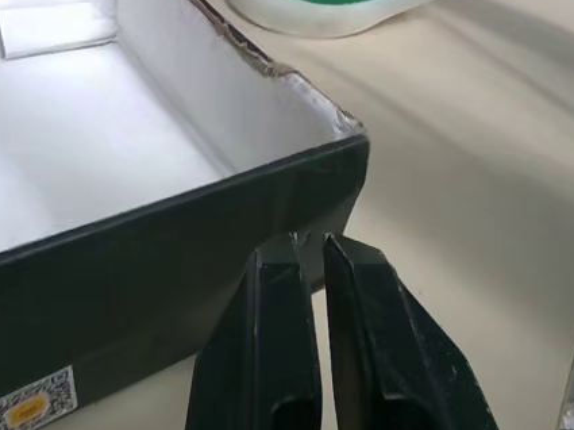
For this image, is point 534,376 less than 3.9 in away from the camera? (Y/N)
N
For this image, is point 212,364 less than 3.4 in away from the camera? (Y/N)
Y
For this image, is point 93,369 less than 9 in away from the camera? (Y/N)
Y
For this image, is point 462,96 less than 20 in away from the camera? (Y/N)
Y
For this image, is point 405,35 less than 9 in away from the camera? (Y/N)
N
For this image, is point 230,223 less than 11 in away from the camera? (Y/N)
Y
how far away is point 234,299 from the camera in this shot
Approx. 3.0 in
